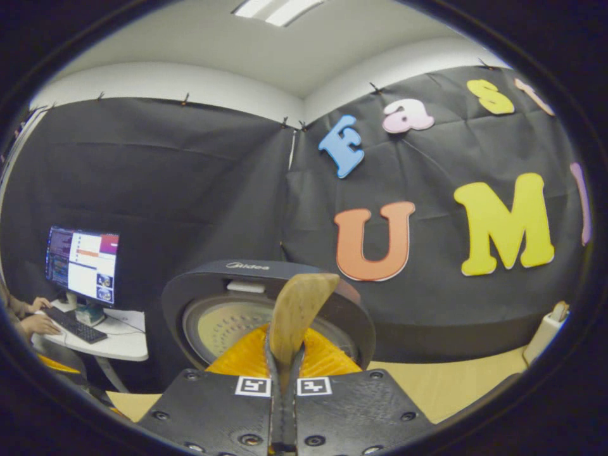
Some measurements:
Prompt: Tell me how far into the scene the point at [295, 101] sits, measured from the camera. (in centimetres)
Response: 179.6 centimetres.

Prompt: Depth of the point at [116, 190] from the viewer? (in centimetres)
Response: 78.9 centimetres.

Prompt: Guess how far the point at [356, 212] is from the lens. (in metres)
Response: 0.852 metres.

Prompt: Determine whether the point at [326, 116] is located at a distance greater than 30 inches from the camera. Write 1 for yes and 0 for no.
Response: 1

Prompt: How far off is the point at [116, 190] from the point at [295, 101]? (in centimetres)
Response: 186.5 centimetres.

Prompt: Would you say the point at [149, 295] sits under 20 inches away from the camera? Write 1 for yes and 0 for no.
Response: 0

